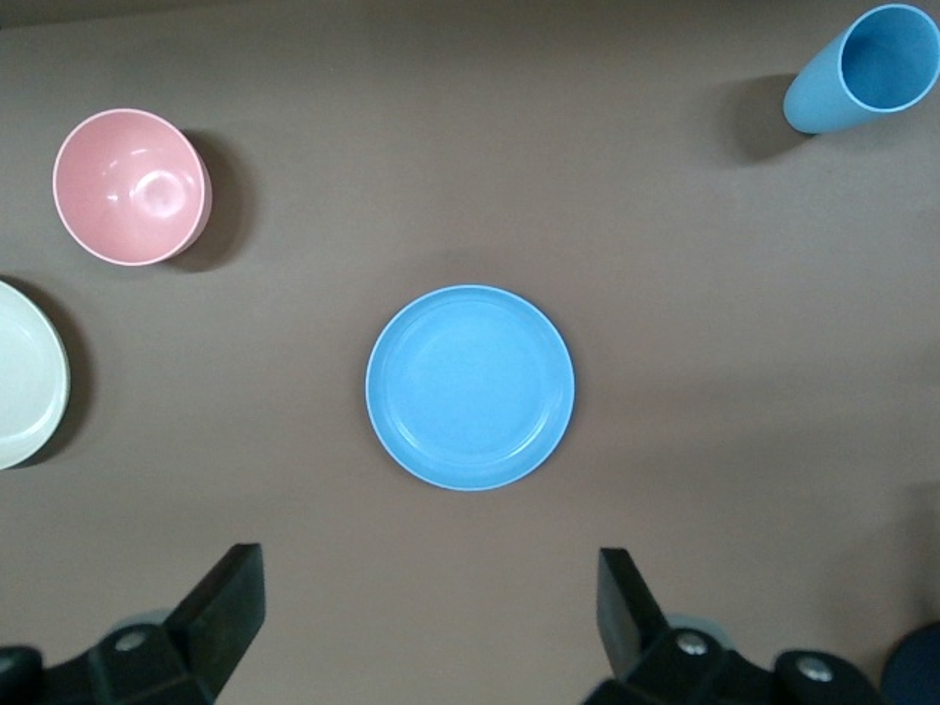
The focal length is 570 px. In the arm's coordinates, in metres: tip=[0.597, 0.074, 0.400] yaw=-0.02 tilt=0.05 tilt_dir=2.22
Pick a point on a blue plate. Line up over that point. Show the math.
Blue plate: pixel (472, 375)
Spot straight below the gripper: (471, 384)
Gap right in the picture ≈ 0.001 m
Gap up in the picture ≈ 0.010 m
Picture right, in the arm's axes = (cos(yaw), sin(yaw)) = (cos(-0.02), sin(-0.02)) = (1.000, -0.020)
Picture up, in the arm's axes = (-sin(yaw), cos(yaw)) = (0.020, 1.000)
Move = gap right × picture right + gap up × picture up = 0.001 × (1.000, -0.020) + 0.010 × (0.020, 1.000) = (0.001, 0.010) m
Target = tip + move = (0.597, 0.074) + (0.001, 0.010) = (0.598, 0.084) m
Length of the move = √(0.001² + 0.010²) = 0.010 m
Lined up to begin with (within 0.02 m)? 0.010 < 0.02, so yes
